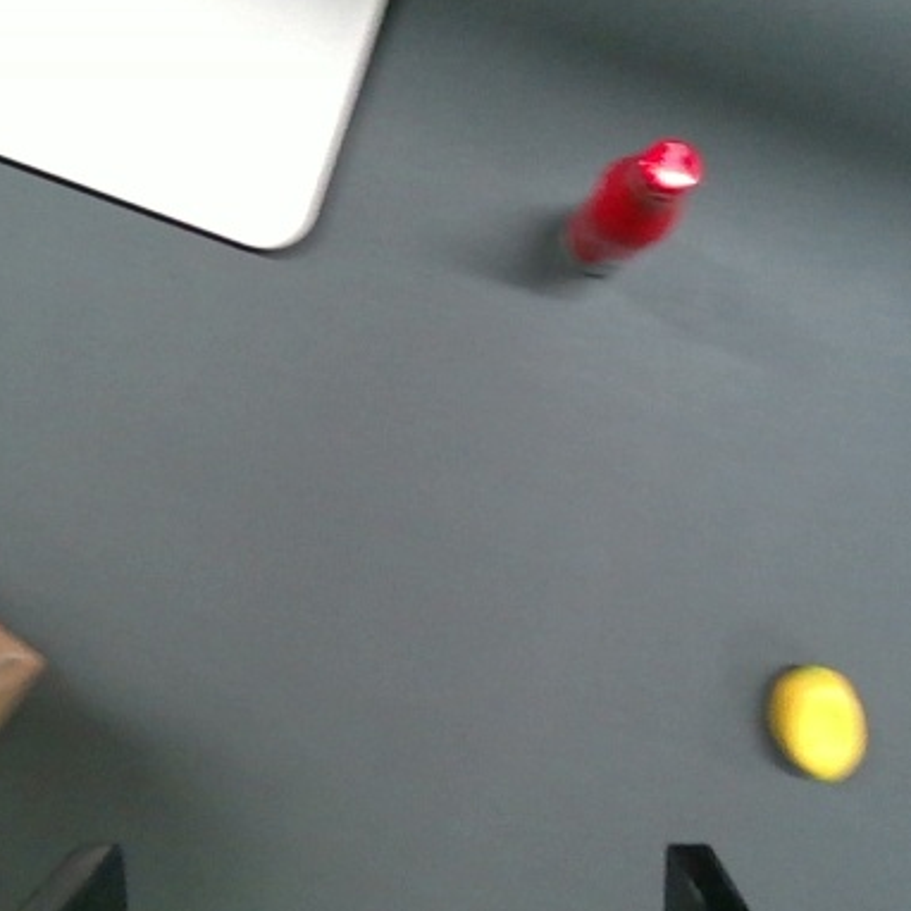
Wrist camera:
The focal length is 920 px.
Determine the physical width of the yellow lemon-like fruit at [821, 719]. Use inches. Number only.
2.7
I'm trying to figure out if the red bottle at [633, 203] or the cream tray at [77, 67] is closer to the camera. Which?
red bottle
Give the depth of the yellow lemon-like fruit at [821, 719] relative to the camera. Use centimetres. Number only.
65.0
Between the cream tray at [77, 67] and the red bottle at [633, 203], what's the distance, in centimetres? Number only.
39.6
